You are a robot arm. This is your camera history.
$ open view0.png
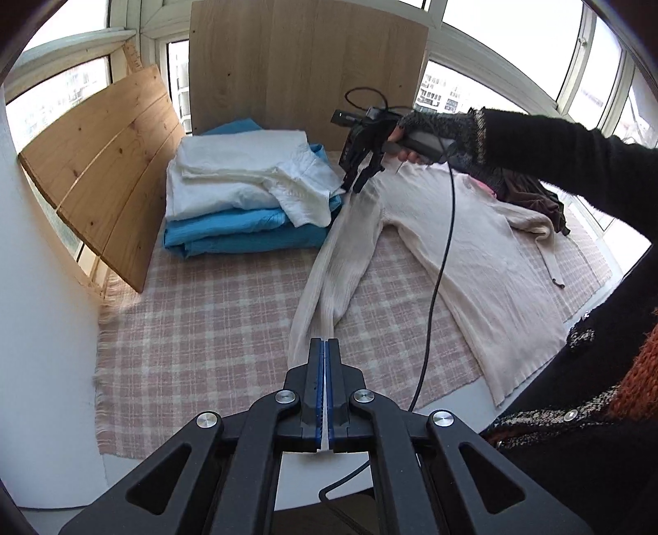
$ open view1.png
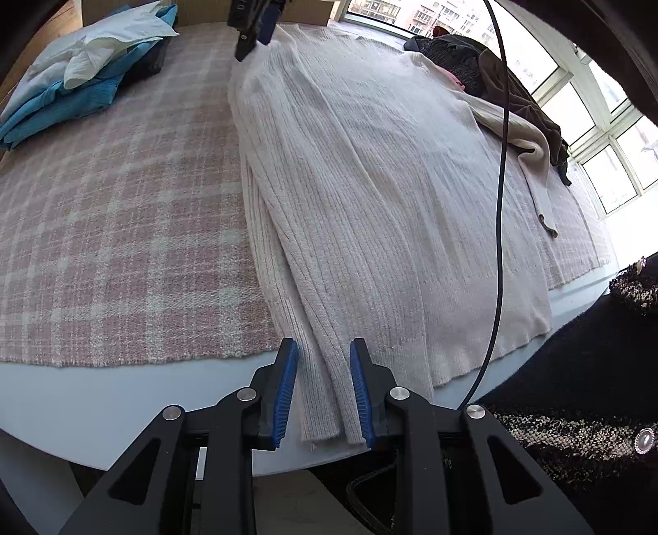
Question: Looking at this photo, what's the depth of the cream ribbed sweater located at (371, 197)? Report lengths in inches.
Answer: around 6.7 inches

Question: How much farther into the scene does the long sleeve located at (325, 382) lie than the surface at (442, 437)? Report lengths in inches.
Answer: around 2.7 inches

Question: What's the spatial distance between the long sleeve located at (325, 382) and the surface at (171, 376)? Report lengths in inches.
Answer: around 3.4 inches

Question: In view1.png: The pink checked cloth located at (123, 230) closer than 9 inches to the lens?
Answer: yes

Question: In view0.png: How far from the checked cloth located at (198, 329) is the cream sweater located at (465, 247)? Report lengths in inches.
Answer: around 19.2 inches

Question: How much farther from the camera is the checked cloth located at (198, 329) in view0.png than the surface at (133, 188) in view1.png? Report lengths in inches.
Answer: 5.9 inches

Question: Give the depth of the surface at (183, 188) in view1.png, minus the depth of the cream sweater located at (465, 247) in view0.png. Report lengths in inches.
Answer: -11.9 inches

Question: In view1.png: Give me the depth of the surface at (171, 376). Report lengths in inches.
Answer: around 4.5 inches

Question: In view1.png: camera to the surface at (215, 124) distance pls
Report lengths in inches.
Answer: around 6.6 inches

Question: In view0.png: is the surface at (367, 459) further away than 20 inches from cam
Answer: no

